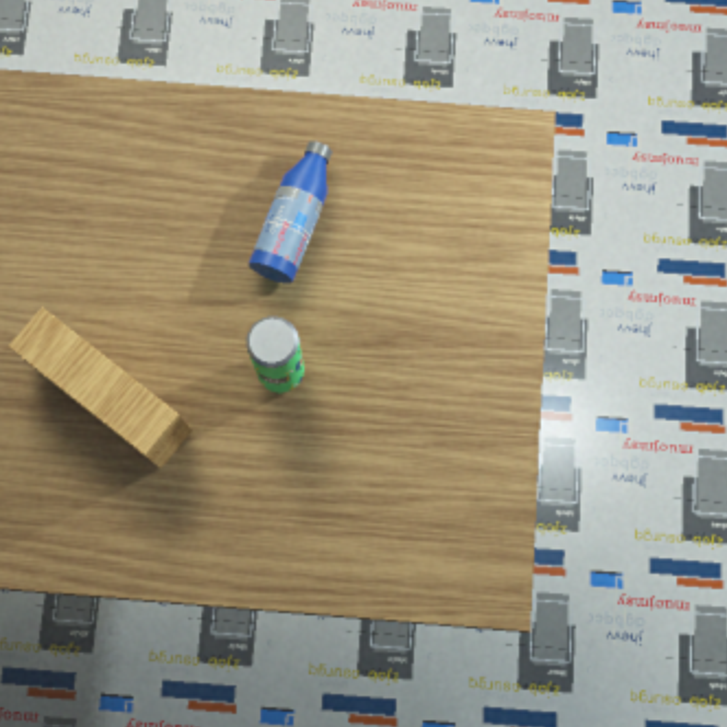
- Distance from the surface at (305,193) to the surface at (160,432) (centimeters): 31.5 centimetres
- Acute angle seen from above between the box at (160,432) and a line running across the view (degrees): 38°
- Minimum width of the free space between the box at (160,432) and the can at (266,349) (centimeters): 9.2 centimetres
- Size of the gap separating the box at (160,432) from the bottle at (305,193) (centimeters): 18.2 centimetres
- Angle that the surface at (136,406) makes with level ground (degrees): 0°
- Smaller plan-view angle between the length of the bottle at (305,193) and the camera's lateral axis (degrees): 70°
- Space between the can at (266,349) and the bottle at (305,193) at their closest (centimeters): 7.1 centimetres
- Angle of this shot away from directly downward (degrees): 13°
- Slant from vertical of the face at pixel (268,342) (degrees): 90°
